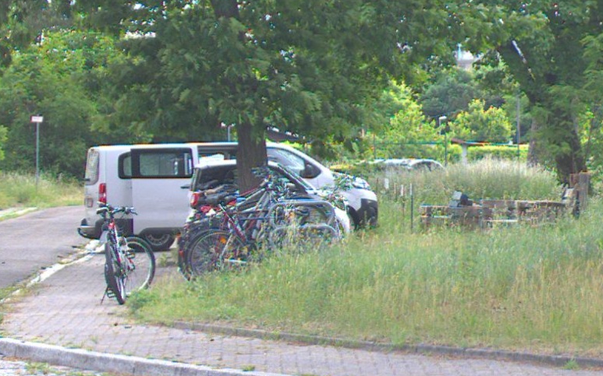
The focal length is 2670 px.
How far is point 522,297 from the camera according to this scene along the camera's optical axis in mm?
23764

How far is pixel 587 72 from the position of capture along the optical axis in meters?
60.1

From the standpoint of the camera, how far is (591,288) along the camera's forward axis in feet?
75.0

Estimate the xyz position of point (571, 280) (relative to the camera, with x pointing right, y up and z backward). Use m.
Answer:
(2.50, -0.86, -24.73)

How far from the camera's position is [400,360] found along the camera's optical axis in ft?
64.2

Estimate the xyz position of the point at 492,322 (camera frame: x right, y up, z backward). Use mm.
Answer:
(1444, -1011, -20175)

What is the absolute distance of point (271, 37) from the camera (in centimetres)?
3912

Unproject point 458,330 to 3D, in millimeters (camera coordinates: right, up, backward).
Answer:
(1202, -1085, -20433)

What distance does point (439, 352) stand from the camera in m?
19.7

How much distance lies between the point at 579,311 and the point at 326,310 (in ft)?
8.73

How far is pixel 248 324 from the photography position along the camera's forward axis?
22232mm

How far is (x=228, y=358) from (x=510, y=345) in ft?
7.05

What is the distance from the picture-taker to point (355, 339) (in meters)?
20.6

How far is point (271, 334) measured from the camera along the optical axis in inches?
853
